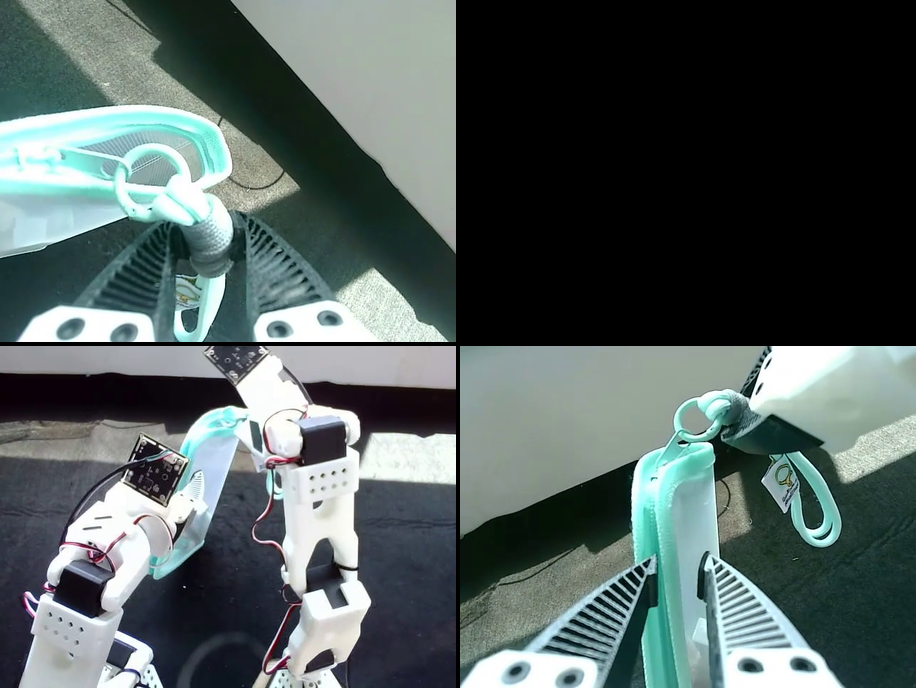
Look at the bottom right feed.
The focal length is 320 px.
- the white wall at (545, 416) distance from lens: 14.2 inches
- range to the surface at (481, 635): 15.7 inches
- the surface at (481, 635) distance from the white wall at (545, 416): 11.0 inches
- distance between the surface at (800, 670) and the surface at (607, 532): 16.3 inches
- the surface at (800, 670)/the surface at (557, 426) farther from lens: the surface at (557, 426)
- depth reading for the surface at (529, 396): 13.3 inches
